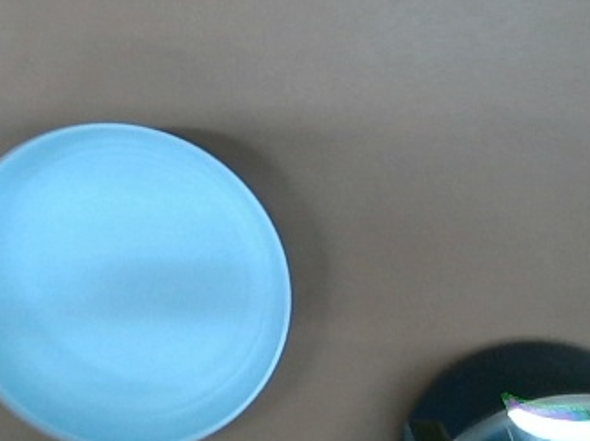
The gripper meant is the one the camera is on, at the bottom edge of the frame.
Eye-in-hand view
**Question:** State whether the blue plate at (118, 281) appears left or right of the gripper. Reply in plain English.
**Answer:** To reach the blue plate at (118, 281), the hand has to go left.

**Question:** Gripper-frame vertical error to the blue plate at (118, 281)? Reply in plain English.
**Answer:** The up/down offset of the blue plate at (118, 281) from the tool axis, in gripper coordinates, is 1.1 in down.

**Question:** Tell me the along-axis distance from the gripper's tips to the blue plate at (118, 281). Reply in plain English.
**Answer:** The remaining forward travel before the fingers are even with the blue plate at (118, 281) is 9.9 in.

